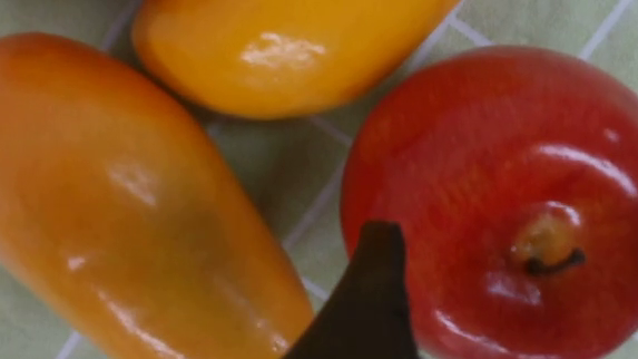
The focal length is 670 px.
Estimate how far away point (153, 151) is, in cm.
16.2
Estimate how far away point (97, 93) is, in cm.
16.3
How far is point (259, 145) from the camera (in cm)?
20.9
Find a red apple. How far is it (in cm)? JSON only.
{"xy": [512, 206], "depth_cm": 14.2}
